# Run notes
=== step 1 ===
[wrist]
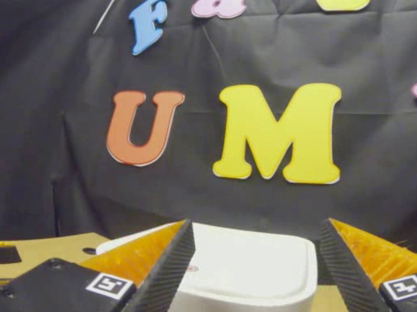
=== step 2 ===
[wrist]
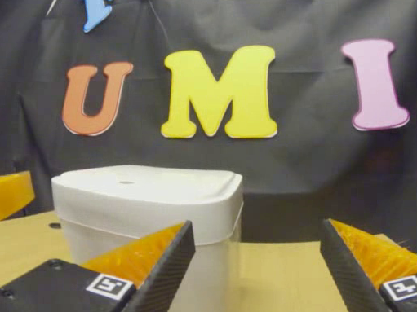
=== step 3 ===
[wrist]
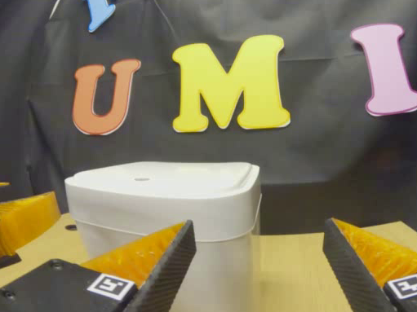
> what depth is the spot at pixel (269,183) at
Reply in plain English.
About 0.69 metres.
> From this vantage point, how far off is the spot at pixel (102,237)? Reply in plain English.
Depth: 0.24 metres.
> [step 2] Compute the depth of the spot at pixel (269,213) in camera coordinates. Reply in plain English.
Roughly 0.70 metres from the viewpoint.
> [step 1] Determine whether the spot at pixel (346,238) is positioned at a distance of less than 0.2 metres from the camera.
yes
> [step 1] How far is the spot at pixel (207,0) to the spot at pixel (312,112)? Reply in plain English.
Somewhere around 0.68 metres.
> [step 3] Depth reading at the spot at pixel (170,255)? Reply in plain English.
Approximately 0.12 metres.
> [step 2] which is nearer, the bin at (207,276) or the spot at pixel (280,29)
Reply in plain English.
Looks like the bin at (207,276).
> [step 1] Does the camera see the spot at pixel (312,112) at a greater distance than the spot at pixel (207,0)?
no
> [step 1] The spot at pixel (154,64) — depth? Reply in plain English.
About 0.92 metres from the camera.
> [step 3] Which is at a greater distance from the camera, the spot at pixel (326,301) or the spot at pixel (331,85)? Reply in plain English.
I think the spot at pixel (331,85).
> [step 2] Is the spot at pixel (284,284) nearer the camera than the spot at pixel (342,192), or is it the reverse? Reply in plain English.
That would be the spot at pixel (284,284).
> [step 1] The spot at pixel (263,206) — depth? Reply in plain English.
0.67 metres, roughly.
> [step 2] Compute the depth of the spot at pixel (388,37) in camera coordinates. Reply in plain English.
The spot at pixel (388,37) sits about 0.53 metres away.
